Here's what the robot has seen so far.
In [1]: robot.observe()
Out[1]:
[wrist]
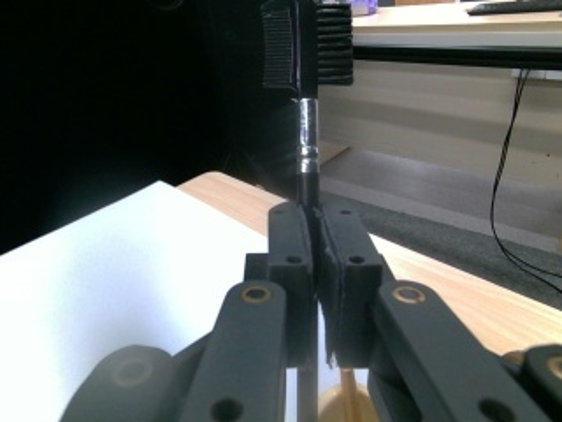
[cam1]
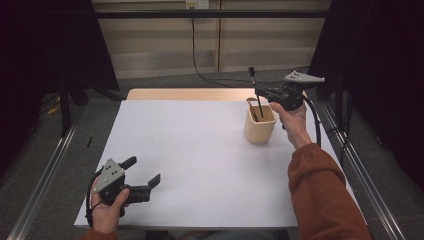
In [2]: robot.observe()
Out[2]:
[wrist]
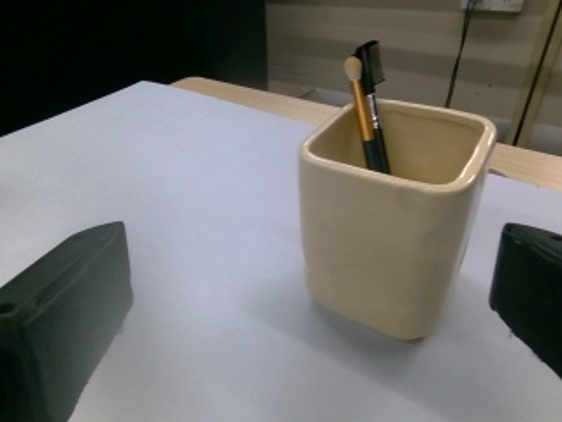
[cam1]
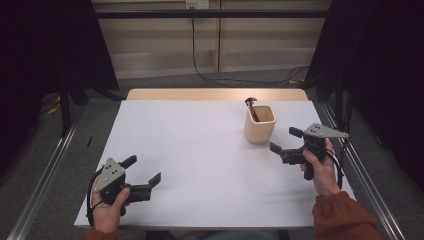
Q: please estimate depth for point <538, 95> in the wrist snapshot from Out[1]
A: 1.119 m.
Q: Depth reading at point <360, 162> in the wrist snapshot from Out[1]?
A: 2.032 m.
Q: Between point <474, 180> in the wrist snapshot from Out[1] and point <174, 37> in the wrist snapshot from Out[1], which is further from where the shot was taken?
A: Point <474, 180> in the wrist snapshot from Out[1].
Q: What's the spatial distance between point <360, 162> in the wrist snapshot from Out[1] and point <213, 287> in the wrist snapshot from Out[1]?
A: 1.745 m.
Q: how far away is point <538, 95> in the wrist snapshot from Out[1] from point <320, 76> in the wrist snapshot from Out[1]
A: 1.308 m.
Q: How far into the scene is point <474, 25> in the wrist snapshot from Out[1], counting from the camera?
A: 1.116 m.
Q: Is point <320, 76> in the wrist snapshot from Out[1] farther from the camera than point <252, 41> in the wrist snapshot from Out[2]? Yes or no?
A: No.
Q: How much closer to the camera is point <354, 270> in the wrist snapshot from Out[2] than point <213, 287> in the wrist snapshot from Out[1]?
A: 0.195 m.
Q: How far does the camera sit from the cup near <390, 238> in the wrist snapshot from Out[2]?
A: 0.173 m.
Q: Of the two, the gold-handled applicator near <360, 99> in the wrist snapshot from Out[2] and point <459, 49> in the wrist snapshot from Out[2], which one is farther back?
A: Point <459, 49> in the wrist snapshot from Out[2].
